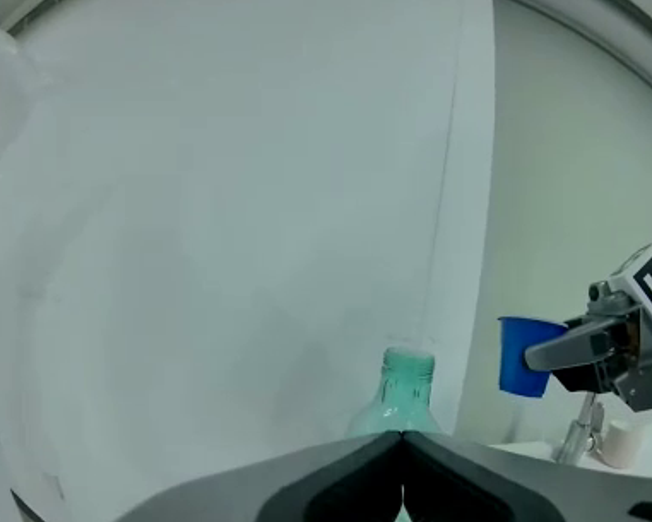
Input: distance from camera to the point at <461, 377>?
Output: It's about 14.8 in away.
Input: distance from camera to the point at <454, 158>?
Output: It's about 17.4 in away.
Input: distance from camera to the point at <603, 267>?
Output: It's about 18.4 in away.
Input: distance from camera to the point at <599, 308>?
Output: It's about 6.5 in away.
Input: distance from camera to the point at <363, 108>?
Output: It's about 19.3 in away.
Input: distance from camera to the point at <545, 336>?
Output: It's about 6.6 in away.
